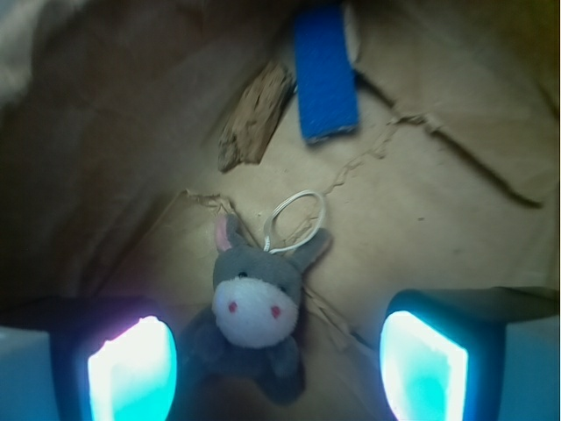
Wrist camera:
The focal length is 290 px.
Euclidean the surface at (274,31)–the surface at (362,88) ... 2.2 inches
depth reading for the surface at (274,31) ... 5.8 inches
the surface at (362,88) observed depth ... 6.0 inches
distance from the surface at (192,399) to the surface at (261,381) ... 1.8 inches
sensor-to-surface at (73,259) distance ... 5.2 inches
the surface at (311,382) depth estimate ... 5.1 inches
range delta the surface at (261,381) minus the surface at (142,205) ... -1.4 inches
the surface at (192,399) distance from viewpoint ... 5.4 inches
